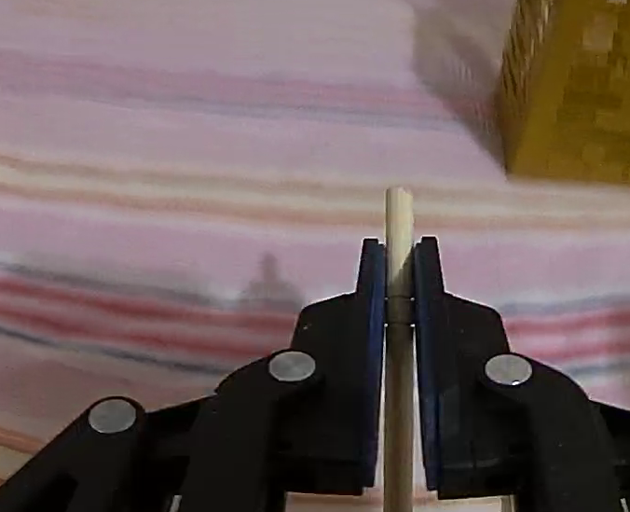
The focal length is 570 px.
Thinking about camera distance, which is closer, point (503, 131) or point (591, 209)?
point (591, 209)

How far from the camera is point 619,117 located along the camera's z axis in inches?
9.18

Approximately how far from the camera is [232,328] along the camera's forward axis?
0.711 ft

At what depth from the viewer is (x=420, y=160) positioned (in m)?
0.273

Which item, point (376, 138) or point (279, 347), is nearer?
point (279, 347)

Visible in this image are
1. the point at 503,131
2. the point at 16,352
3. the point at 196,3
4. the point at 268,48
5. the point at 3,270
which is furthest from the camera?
the point at 196,3

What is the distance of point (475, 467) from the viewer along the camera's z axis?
7.0cm

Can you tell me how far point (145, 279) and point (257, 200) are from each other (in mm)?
62

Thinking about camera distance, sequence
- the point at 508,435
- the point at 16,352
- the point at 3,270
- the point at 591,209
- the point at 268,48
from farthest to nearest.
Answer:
the point at 268,48 → the point at 591,209 → the point at 3,270 → the point at 16,352 → the point at 508,435

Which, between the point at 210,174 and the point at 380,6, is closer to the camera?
the point at 210,174

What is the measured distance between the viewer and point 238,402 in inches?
3.06

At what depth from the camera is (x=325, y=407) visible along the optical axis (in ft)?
0.265

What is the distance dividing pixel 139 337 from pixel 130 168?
0.090 m

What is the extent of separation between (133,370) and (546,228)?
0.184 metres

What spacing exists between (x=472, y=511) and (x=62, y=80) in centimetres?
29.5

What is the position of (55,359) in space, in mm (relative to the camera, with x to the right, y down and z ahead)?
(-99, 44, 203)

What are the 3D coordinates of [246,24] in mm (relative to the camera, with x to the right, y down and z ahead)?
(-46, -143, 341)

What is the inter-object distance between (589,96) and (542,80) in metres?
0.024

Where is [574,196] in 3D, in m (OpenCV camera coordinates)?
(0.125, -0.025, 0.259)

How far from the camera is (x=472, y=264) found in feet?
0.774

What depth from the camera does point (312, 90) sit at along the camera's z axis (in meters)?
0.302

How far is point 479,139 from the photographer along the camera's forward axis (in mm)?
284

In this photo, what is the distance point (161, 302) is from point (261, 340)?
0.042 metres
